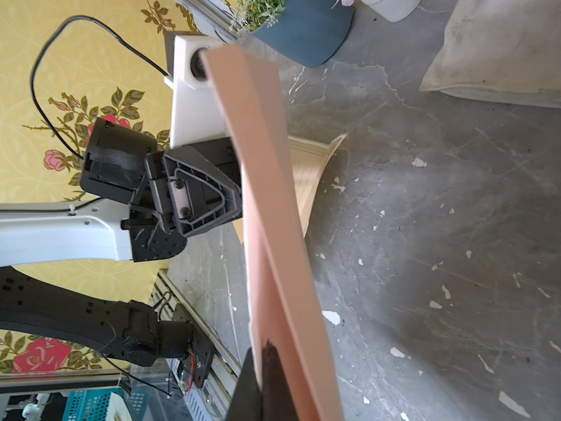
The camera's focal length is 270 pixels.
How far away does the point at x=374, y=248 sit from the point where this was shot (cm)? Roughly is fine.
30 cm
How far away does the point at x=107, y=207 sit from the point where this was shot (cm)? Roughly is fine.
28 cm
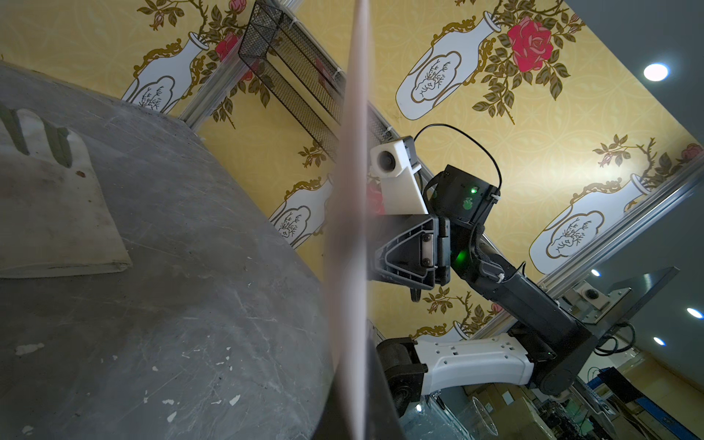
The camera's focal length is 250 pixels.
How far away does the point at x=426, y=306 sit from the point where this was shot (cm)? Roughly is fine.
73 cm
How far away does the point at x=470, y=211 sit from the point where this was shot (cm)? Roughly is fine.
29 cm
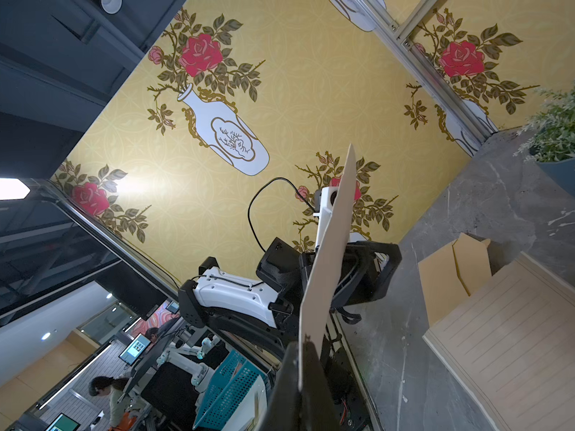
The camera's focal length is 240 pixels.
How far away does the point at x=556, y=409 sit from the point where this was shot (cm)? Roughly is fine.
25 cm
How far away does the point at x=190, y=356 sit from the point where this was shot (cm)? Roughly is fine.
125 cm
